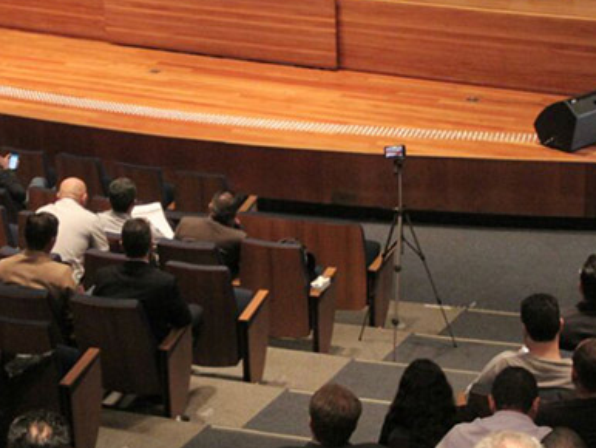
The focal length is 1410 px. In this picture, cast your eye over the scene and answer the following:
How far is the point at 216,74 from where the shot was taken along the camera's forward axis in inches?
351

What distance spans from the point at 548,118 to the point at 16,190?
280 cm

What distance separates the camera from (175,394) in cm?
507

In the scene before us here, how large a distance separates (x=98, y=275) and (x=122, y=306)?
1.08ft

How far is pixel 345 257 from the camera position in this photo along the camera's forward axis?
633 cm

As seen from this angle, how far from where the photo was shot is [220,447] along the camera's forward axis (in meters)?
4.73

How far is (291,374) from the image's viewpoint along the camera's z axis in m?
5.70

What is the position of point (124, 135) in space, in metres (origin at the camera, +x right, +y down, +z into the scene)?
(-0.98, -0.50, 7.91)

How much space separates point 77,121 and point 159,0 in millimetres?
1560

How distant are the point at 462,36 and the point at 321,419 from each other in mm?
5245

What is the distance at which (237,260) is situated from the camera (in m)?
5.97

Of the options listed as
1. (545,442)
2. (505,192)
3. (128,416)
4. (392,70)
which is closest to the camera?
(545,442)

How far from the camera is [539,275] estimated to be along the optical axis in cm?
701

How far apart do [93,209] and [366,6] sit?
110 inches

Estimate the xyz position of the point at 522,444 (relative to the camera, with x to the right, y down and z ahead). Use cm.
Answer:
(46, 45, 293)

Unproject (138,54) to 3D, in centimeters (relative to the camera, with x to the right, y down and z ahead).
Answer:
(-107, -113, 938)

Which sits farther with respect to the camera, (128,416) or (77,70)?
(77,70)

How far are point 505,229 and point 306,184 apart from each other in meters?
1.09

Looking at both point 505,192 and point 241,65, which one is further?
point 241,65

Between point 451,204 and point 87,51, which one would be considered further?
point 87,51

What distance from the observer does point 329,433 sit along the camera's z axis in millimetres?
3558

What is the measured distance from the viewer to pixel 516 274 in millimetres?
7030

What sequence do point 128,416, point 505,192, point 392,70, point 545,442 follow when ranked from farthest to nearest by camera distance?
point 392,70 → point 505,192 → point 128,416 → point 545,442
